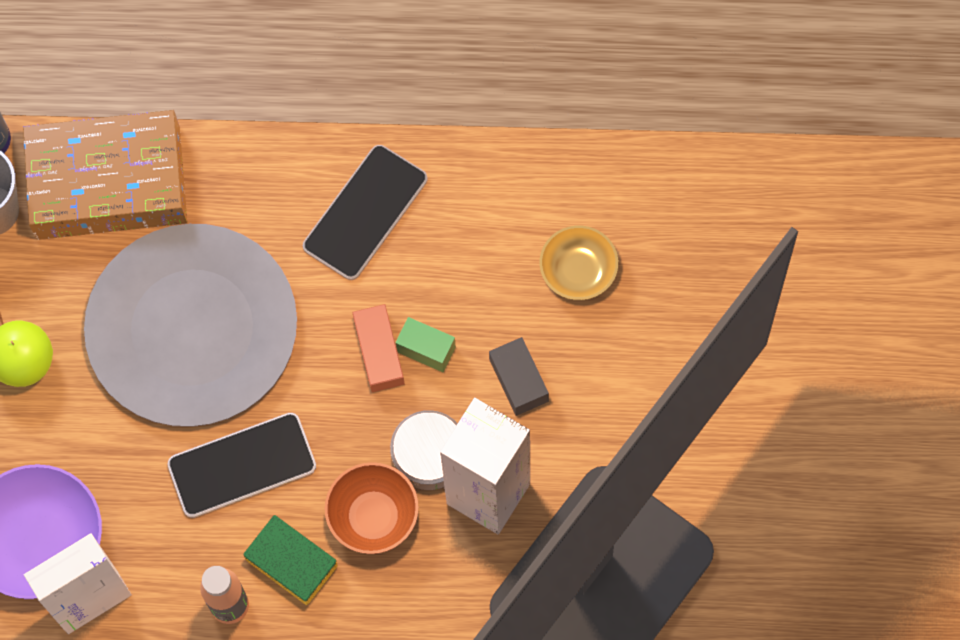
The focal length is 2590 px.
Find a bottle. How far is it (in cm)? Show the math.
Location: (224, 595)
Edges: (206, 603), (241, 585)
Size in the image = √((241 - 206)² + (603 - 585)²) = 39 px
Real size ≈ 4.2 cm
Depth = focal length · real size / size in the image = 2590 · 4.2 / 39 = 278.9 cm
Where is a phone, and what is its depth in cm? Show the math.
Location: (365, 212)
Edges: (326, 265), (403, 159)
Size in the image = √((403 - 326)² + (265 - 159)²) = 131 px
Real size ≈ 15.6 cm
Depth = focal length · real size / size in the image = 2590 · 15.6 / 131 = 308.4 cm
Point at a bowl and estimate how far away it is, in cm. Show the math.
Location: (371, 507)
Edges: (325, 508), (417, 508)
Size in the image = 417 - 325 = 92 px
Real size ≈ 10.2 cm
Depth = focal length · real size / size in the image = 2590 · 10.2 / 92 = 287.2 cm
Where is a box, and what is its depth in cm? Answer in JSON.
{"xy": [486, 465], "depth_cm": 267.1}
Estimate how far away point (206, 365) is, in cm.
294.0
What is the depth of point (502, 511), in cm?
280.9
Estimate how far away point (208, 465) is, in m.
2.898
